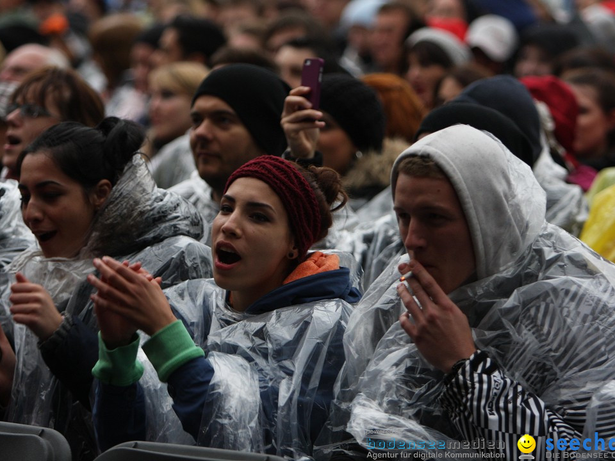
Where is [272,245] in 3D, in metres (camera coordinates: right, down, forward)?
(-0.12, 0.05, 5.86)

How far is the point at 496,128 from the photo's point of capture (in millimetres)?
7494

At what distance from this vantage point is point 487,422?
15.7 ft

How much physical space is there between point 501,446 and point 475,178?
2.94ft

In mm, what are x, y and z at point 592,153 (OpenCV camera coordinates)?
(1842, -495, 11440)

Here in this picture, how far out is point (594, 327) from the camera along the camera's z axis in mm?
5100

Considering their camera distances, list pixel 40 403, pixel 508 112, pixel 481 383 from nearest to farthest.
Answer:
pixel 481 383 < pixel 40 403 < pixel 508 112

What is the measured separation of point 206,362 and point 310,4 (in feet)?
52.9

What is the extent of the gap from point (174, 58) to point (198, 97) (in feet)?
18.1

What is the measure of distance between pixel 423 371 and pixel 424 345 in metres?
0.37

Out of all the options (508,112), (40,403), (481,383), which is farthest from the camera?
(508,112)

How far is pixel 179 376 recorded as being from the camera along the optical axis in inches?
202

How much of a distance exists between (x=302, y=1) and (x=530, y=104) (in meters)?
11.6

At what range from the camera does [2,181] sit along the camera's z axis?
8.24m

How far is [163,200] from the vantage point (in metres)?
7.12

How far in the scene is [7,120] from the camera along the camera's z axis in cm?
883

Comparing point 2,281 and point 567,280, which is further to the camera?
point 2,281

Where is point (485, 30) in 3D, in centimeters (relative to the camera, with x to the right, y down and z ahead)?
(156, -175, 1547)

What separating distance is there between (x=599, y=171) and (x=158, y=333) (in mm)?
6354

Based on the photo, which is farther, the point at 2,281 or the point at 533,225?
the point at 2,281

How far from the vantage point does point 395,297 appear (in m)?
5.74

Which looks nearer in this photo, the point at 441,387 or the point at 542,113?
the point at 441,387

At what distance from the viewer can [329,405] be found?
216 inches
